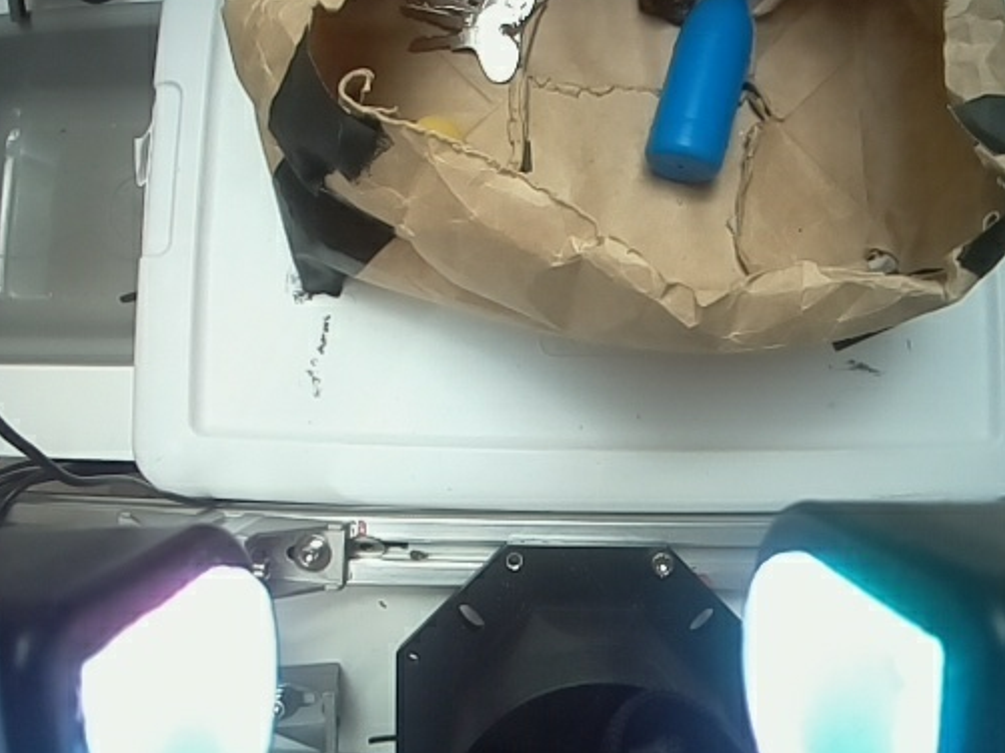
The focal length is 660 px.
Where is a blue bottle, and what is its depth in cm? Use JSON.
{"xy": [687, 143], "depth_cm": 26.0}
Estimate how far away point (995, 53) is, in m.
0.183
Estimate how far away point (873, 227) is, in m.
0.279
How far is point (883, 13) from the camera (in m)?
0.274
